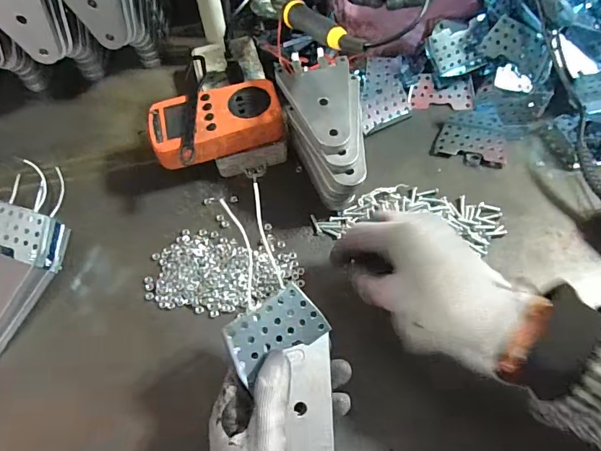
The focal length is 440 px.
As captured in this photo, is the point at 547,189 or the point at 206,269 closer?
the point at 206,269

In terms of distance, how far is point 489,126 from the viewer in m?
0.485

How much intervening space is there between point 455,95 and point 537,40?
0.098m

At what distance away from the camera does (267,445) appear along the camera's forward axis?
255 mm

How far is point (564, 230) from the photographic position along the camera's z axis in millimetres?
422

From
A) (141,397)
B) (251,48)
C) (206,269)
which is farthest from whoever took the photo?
(251,48)

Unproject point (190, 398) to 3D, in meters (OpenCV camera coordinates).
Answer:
(-0.093, 0.145, 0.365)

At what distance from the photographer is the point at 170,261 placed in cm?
41.5

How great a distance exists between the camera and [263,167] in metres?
0.463

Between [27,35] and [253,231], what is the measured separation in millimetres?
300

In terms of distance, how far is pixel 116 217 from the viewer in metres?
0.447

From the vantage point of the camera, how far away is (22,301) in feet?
1.241

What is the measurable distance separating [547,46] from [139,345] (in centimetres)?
51.3

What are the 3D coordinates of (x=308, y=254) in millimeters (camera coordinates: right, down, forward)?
(7, 27, 421)

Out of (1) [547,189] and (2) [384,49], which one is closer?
(1) [547,189]

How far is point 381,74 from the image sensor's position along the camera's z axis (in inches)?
20.40

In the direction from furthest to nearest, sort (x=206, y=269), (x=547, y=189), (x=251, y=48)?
(x=251, y=48)
(x=547, y=189)
(x=206, y=269)

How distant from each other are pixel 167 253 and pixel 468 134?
343mm

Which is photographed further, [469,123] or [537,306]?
[469,123]

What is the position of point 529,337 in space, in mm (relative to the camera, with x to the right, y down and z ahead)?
(134, 66, 260)

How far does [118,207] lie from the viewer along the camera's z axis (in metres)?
0.455

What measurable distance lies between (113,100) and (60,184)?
146 millimetres

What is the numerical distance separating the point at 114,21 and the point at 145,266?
9.97 inches
